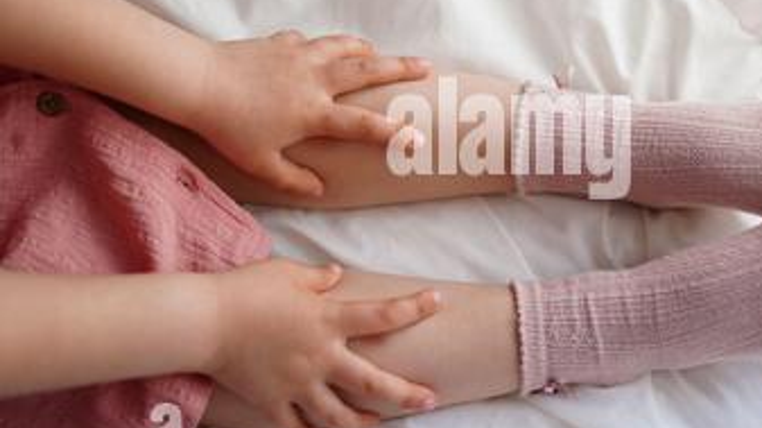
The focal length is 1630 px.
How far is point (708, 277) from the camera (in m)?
0.83
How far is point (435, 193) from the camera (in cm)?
85.3
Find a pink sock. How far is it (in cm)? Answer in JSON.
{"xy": [699, 304], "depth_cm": 82.3}
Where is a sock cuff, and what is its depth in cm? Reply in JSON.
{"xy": [532, 338], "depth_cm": 81.1}
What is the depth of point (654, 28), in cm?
89.7
